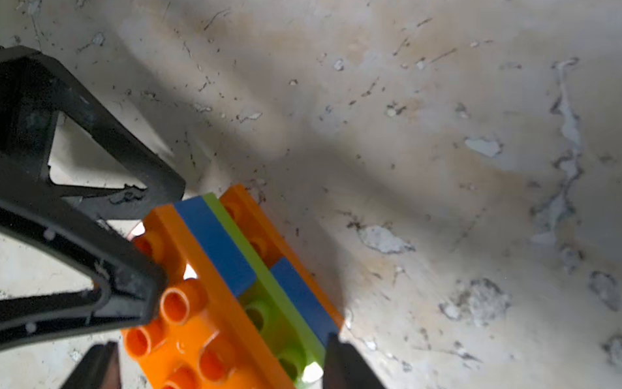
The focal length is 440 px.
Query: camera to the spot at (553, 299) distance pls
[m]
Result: 0.17 m
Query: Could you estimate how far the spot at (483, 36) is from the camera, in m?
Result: 0.16 m
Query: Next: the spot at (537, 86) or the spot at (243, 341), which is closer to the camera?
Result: The spot at (243, 341)
